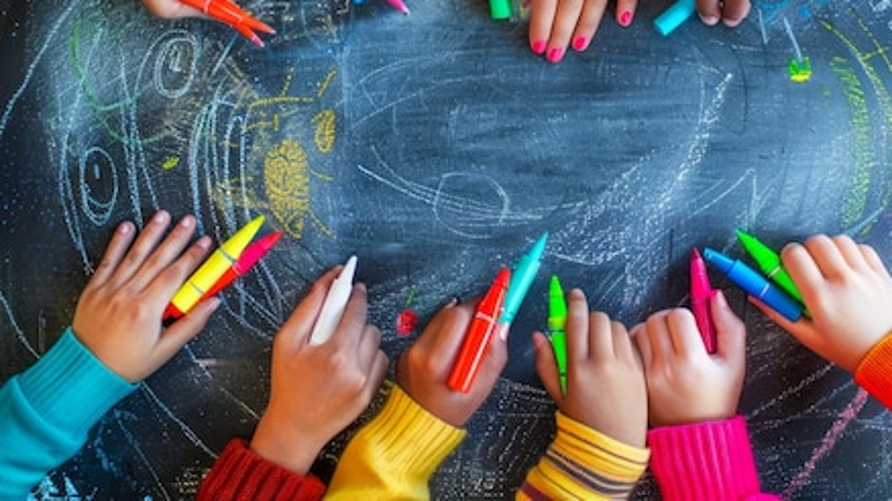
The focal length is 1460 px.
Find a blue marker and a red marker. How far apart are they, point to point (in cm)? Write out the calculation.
Blue marker: pixel (754, 284), depth ≈ 91.5 cm
Red marker: pixel (479, 335), depth ≈ 90.8 cm
Offset in the image plane ≈ 17.5 cm
Depth offset = 91.5 - 90.8 = 0.7 cm
Distance = sqrt(offset in the image plane^2 + depth offset^2) = sqrt(17.5^2 + 0.7^2) = 17.5 cm
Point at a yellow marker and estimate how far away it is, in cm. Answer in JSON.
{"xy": [214, 267], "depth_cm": 93.4}
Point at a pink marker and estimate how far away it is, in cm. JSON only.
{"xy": [703, 300], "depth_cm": 92.4}
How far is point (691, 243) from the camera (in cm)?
93.4
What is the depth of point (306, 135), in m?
0.945
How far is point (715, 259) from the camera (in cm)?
91.9
